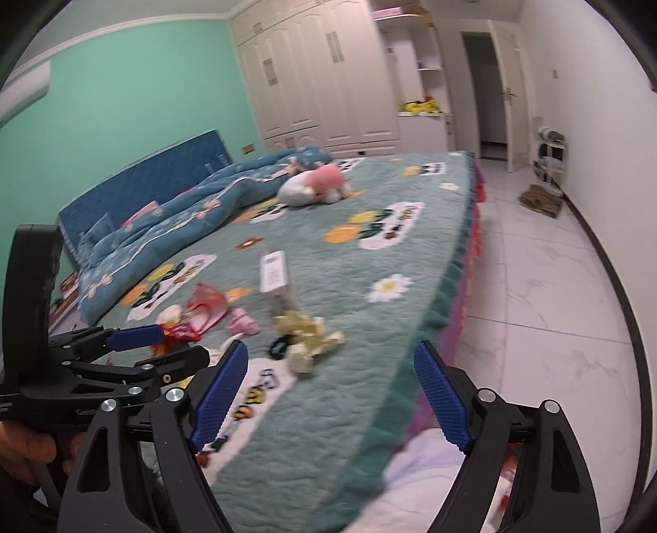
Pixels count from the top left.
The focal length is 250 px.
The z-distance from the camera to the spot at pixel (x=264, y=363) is 34.8 centimetres.
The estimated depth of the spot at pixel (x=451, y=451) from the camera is 19.7 centimetres.
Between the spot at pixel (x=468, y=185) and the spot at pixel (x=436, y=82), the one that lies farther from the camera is the spot at pixel (x=436, y=82).
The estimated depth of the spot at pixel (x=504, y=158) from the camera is 277.1 centimetres.
